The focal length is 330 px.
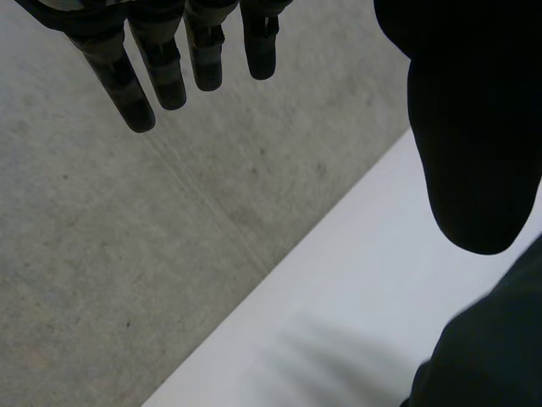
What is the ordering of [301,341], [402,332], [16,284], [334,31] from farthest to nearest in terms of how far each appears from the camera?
1. [334,31]
2. [16,284]
3. [301,341]
4. [402,332]

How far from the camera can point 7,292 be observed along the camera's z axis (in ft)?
1.399

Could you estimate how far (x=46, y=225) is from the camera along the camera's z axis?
1.480 feet

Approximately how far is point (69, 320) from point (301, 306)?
0.318m

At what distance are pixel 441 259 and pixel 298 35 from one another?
0.531 metres

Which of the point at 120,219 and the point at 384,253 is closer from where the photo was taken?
the point at 384,253

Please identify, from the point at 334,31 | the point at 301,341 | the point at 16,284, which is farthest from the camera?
the point at 334,31

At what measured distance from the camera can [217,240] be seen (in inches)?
21.55

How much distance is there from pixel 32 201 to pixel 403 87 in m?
0.749

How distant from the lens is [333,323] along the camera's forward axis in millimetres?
330

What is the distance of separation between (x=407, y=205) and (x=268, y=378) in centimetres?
27.2

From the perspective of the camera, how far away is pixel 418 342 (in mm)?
242

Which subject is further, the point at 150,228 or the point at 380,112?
the point at 380,112

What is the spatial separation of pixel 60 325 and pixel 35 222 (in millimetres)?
143

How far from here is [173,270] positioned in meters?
0.514

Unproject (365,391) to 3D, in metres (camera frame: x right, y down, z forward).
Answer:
(0.067, 0.133, 0.237)

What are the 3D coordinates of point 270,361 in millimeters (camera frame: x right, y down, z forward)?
(-1, 162, 345)

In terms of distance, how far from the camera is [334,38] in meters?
0.687

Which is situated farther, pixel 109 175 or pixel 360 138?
pixel 360 138

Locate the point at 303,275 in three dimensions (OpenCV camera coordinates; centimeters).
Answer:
(4.5, 9.8, 47.2)

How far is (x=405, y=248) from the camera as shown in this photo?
1.165 feet

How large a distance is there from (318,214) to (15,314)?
0.484 metres

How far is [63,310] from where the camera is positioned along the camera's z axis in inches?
17.69
